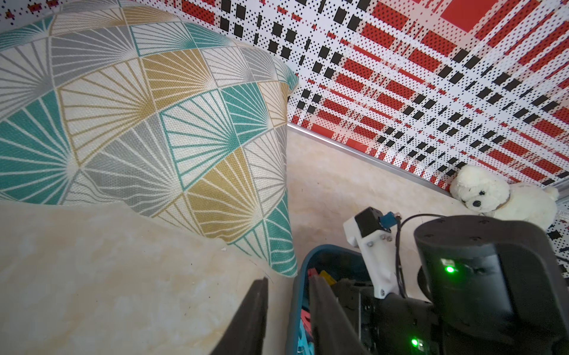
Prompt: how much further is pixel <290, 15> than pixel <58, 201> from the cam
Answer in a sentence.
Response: Depth difference is 22.5 centimetres.

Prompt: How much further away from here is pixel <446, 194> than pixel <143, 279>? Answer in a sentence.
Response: Pixel <446, 194> sits 37.9 centimetres further back.

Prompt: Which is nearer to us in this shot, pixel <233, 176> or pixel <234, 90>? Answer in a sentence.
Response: Pixel <233, 176> is nearer the lens.

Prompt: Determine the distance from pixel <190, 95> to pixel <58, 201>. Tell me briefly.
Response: ~14.8 centimetres

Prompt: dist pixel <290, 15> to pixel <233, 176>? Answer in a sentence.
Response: That's roughly 37.0 centimetres.

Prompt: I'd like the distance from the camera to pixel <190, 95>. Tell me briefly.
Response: Depth: 21.1 centimetres.

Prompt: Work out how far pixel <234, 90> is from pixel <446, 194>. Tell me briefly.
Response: Around 69.7 centimetres.

